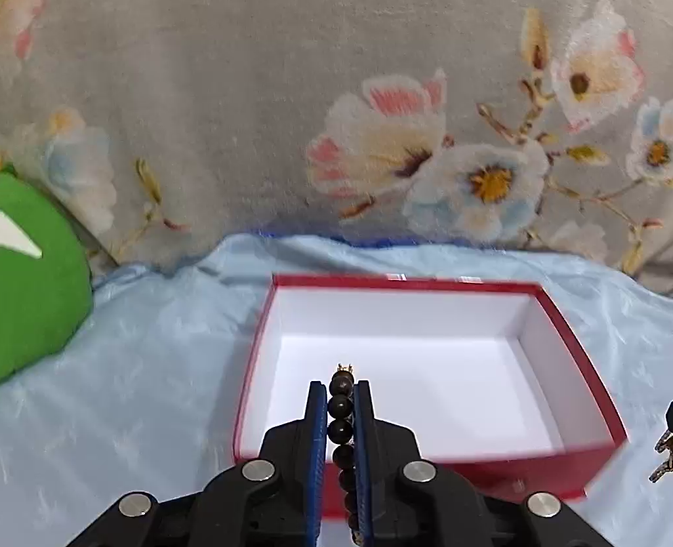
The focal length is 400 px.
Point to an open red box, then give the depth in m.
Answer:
(549, 462), 0.257 m

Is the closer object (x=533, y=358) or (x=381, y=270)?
(x=533, y=358)

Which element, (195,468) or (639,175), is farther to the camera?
(639,175)

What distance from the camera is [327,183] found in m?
0.534

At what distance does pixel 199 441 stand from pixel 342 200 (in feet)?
1.178

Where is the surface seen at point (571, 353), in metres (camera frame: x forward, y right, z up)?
(0.372, 0.251, -0.084)

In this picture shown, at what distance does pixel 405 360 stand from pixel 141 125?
43.8cm

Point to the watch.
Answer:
[667,459]

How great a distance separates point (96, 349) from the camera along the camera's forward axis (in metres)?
0.439

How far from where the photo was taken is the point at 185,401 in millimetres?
399

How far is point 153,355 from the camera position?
440 mm

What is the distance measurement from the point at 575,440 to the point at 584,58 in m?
0.465

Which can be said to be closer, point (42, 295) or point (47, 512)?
point (47, 512)

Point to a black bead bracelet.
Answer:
(342,426)

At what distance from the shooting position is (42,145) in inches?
16.86

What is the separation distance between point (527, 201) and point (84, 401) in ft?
2.148

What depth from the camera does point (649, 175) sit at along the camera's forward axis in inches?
19.80

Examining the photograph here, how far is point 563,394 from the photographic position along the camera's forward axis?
0.375m

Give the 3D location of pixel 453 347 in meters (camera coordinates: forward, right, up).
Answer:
(0.489, 0.148, -0.093)

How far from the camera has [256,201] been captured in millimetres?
547

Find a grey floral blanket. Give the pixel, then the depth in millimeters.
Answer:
(339, 58), 414 millimeters
